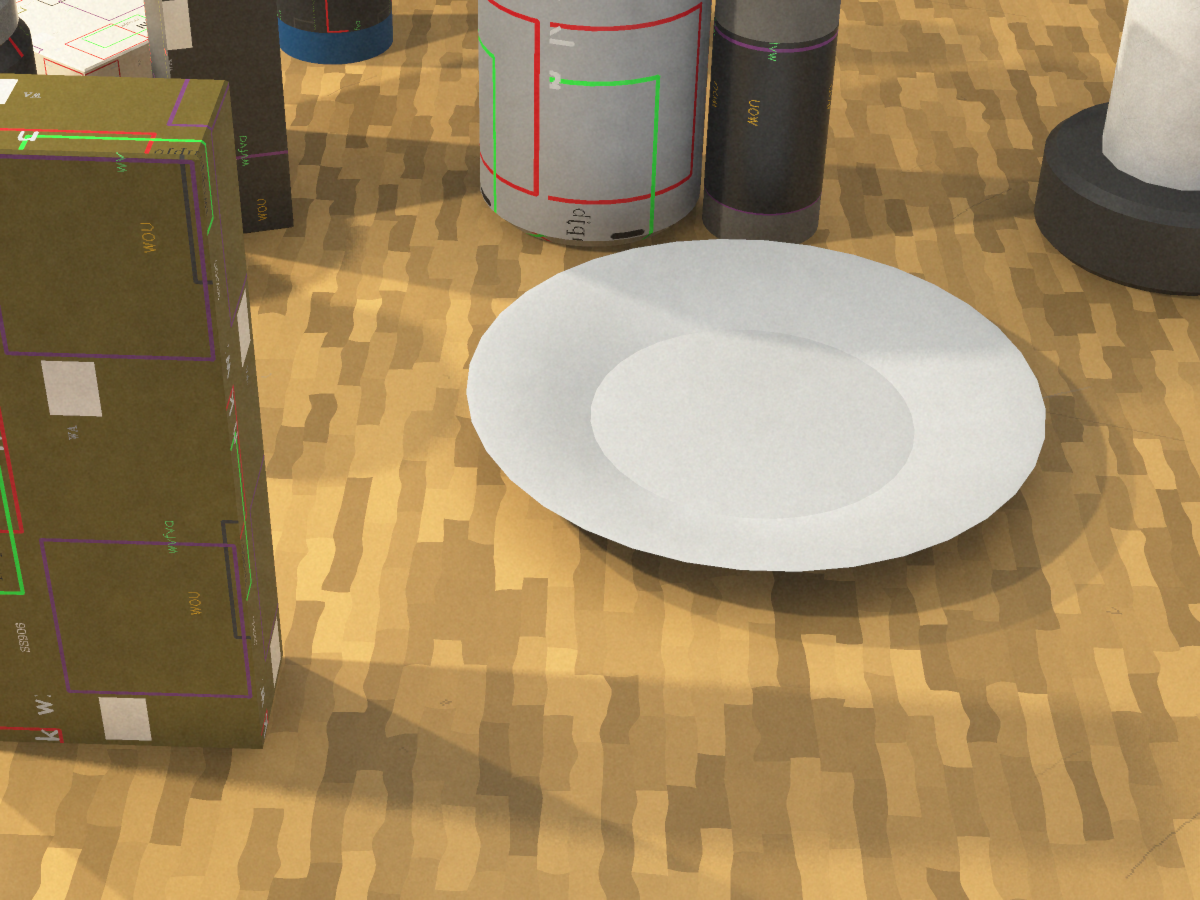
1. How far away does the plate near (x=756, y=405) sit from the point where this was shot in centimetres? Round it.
68
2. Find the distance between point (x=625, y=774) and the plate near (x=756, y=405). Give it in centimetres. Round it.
17
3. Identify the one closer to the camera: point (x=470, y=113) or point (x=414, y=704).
point (x=414, y=704)
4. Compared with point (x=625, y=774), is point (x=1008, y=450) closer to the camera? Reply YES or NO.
NO
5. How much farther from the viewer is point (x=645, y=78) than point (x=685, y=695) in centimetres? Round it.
15
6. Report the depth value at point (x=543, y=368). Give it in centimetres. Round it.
68
